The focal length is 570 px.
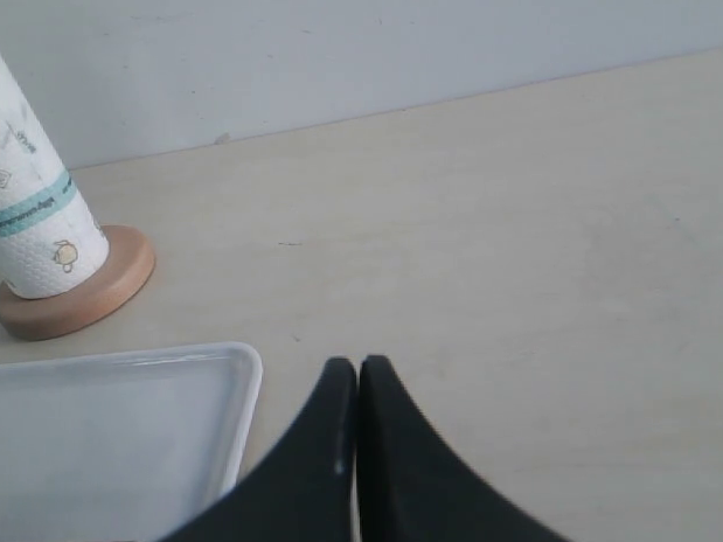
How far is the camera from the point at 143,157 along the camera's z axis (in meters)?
0.708

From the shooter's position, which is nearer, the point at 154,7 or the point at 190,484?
the point at 190,484

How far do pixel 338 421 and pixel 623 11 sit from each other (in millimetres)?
654

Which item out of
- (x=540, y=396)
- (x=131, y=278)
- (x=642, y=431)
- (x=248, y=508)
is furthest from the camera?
(x=131, y=278)

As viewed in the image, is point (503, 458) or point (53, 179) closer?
point (503, 458)

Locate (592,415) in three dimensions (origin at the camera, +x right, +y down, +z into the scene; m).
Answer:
(0.121, 0.075, 0.307)

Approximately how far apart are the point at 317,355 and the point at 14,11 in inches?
20.19

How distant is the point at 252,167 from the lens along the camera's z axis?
2.071 feet

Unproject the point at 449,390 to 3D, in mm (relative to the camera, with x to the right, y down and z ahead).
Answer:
(51, 69, 339)

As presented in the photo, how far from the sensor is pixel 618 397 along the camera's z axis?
1.025 feet

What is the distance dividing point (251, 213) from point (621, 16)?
0.441 meters

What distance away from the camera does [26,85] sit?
0.647 meters

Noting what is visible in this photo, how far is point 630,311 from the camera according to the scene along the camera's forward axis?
35.8cm

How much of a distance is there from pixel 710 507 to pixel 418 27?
0.513m

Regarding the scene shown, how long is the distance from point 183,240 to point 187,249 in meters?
0.018

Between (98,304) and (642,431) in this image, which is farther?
(98,304)

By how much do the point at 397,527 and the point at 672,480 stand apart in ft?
0.852

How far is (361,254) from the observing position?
1.519 feet

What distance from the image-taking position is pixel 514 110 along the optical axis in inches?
24.09

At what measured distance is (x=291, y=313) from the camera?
1.387ft

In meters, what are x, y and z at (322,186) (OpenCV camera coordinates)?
(-0.038, -0.084, 0.565)

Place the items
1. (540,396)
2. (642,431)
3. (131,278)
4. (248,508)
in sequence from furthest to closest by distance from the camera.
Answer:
1. (131,278)
2. (540,396)
3. (642,431)
4. (248,508)

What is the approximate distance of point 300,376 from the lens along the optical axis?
37.2 centimetres
